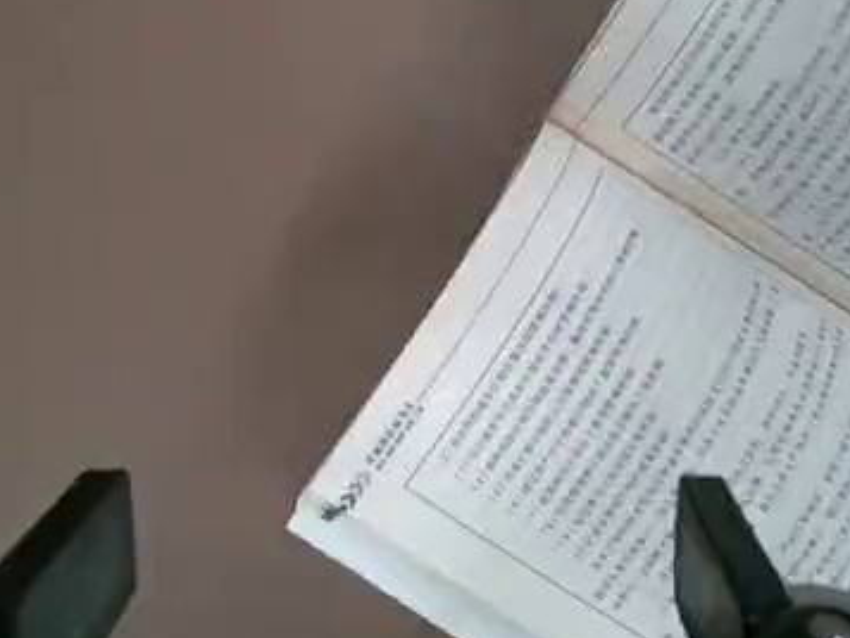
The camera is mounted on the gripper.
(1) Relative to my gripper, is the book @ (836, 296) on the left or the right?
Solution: For the book @ (836, 296), it's right.
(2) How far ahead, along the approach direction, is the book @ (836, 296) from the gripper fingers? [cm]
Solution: 16.3 centimetres more.
